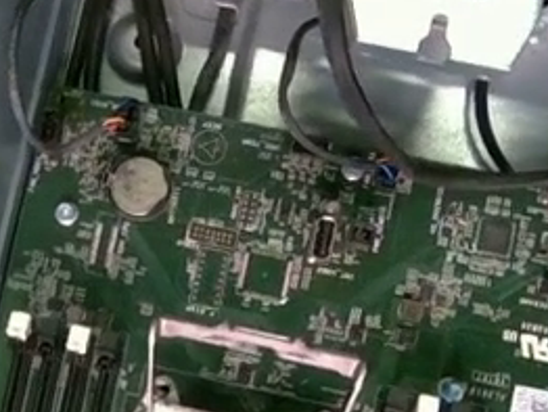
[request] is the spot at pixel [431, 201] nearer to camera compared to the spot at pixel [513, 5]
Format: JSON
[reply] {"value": false}
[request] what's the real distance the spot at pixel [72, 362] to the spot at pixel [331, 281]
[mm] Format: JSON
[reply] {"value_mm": 93}
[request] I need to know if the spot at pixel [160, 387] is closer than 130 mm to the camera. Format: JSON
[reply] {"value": false}
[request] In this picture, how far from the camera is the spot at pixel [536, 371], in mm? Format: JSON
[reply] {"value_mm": 284}
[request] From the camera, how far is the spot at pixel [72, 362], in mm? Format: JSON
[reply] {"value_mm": 278}
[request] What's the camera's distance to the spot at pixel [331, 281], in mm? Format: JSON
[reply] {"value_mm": 286}
